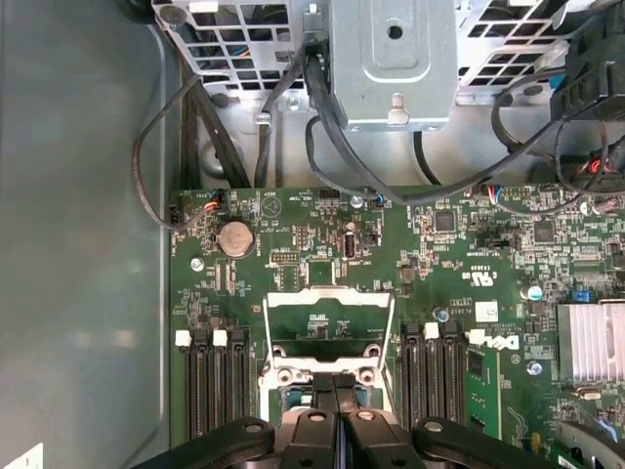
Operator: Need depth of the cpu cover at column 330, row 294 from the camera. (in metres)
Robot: Roughly 0.180 metres.
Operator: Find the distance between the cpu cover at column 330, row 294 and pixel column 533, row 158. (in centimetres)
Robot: I get 16.3 centimetres.
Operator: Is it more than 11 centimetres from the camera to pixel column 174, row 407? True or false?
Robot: true
